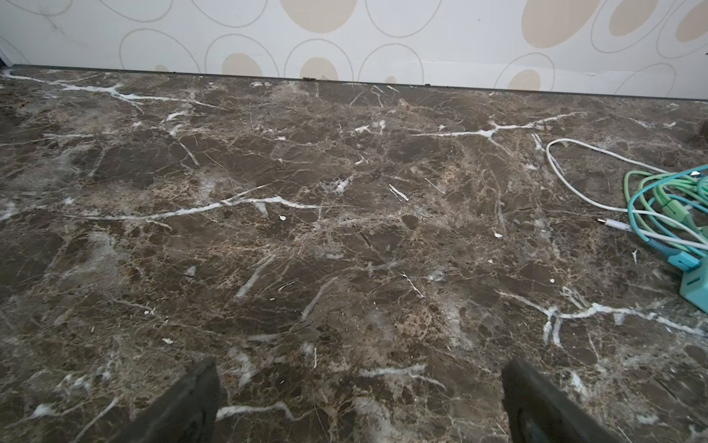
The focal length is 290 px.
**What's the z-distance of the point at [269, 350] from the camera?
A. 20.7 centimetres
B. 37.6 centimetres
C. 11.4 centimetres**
A. 20.7 centimetres

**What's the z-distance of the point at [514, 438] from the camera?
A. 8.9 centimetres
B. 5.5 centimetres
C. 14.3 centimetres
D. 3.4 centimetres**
A. 8.9 centimetres

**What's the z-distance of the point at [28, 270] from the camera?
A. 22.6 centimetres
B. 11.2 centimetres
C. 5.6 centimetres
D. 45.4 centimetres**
A. 22.6 centimetres

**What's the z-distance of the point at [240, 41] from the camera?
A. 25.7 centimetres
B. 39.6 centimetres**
B. 39.6 centimetres

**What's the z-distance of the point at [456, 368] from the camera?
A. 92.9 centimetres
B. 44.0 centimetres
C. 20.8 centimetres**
C. 20.8 centimetres

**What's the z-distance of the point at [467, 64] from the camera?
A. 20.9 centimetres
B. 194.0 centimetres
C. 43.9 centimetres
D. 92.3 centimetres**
C. 43.9 centimetres

